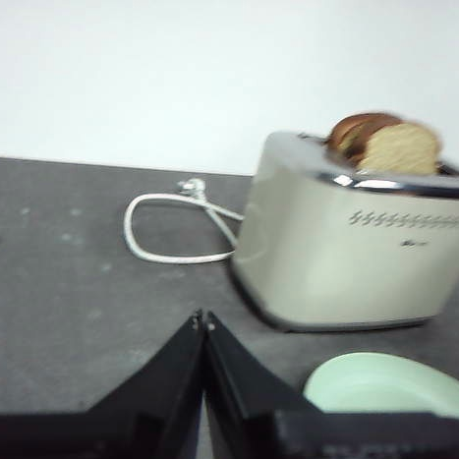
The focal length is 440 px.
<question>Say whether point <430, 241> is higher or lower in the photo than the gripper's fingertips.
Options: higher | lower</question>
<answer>higher</answer>
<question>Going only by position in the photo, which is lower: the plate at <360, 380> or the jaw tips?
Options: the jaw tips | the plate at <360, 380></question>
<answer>the plate at <360, 380></answer>
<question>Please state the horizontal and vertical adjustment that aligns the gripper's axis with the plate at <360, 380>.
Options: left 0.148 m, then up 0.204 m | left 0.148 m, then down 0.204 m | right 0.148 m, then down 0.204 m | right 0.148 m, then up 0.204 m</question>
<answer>right 0.148 m, then down 0.204 m</answer>
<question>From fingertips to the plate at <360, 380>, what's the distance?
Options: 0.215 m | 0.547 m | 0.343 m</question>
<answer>0.343 m</answer>
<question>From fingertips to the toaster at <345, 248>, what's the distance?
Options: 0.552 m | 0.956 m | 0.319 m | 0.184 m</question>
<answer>0.319 m</answer>
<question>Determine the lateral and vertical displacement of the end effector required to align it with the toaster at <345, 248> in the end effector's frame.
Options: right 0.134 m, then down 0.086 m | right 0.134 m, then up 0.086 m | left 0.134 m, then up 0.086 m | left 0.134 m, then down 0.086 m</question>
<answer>right 0.134 m, then down 0.086 m</answer>
